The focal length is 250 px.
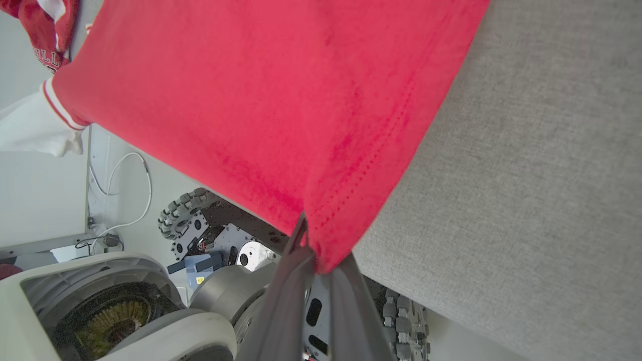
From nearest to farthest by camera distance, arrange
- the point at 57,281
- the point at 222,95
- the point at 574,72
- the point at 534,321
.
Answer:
the point at 574,72 → the point at 534,321 → the point at 222,95 → the point at 57,281

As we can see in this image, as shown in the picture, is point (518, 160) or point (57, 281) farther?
point (57, 281)

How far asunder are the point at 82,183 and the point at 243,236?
3.589 feet

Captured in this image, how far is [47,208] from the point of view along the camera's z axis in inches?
39.40

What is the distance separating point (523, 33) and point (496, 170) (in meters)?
0.07

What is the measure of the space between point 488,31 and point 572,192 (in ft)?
0.29

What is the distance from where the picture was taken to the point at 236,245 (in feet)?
1.86

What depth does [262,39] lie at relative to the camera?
0.532ft

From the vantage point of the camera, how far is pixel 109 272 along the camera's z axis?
279 millimetres

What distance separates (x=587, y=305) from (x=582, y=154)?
80mm

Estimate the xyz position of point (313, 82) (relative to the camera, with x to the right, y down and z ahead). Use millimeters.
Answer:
(-4, -59, 148)

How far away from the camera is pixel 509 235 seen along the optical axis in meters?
0.13

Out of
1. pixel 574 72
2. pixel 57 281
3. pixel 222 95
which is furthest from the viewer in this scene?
pixel 57 281

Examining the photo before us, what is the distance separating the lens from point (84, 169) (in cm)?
110.6

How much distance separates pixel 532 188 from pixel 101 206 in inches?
64.32

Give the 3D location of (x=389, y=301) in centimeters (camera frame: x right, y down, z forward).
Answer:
(10.0, 17.5, 35.4)

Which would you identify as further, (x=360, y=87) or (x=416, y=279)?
(x=416, y=279)

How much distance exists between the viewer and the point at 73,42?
1.189 ft

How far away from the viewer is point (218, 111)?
17.9cm

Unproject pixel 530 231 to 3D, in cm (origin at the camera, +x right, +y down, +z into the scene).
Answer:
(11.0, 2.7, 12.6)

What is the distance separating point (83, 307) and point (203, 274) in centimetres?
33.7

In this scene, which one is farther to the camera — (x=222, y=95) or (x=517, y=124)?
(x=222, y=95)

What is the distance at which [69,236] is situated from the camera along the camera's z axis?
3.551ft
